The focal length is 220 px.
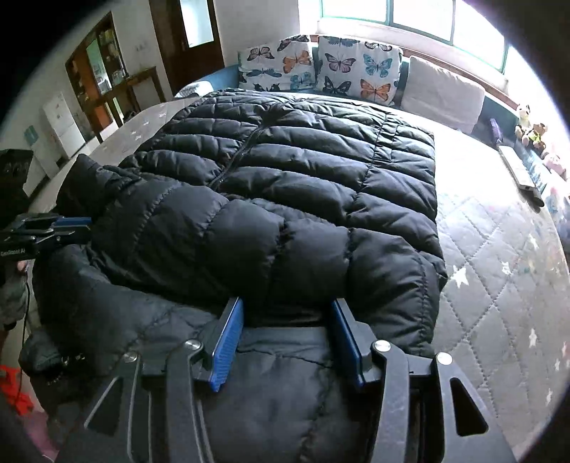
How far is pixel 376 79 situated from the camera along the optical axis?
1281mm

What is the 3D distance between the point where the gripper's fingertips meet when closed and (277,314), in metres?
0.009

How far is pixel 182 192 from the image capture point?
149 mm

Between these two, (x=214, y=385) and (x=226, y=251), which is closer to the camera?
(x=214, y=385)

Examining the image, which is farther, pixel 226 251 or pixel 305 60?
pixel 305 60

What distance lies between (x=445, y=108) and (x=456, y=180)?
1.87m

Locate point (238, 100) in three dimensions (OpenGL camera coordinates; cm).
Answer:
(-7.8, 24.1, -30.1)

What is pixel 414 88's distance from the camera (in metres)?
1.24

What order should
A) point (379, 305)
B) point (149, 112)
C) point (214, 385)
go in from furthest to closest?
point (149, 112)
point (379, 305)
point (214, 385)

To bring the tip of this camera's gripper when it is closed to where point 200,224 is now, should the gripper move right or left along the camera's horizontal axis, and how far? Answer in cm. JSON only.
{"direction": "left", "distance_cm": 5.6}

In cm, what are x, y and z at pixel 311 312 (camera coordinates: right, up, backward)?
(1.6, -4.1, -12.7)

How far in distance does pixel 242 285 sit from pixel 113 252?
12.0 centimetres

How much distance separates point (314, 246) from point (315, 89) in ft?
6.52

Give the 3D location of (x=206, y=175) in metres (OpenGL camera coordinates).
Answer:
(-0.086, 0.076, -0.219)

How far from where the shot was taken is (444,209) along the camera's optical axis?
210 mm

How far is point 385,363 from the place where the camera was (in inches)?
2.51

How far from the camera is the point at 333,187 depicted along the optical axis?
18.7 cm

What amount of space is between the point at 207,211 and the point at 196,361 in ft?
0.33

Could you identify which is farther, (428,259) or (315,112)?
(315,112)

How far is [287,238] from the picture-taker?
0.13m

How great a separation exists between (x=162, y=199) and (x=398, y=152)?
25.0 centimetres

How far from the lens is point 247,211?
140 mm

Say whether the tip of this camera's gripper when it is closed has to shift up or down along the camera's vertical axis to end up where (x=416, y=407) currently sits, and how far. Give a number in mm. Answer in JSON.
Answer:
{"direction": "down", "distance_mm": 25}

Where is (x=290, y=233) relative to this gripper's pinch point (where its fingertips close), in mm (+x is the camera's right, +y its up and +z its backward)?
(2, 44, -3)

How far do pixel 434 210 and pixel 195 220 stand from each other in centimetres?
20.7

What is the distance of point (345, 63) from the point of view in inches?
49.67

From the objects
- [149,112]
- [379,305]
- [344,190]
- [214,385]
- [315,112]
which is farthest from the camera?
[149,112]
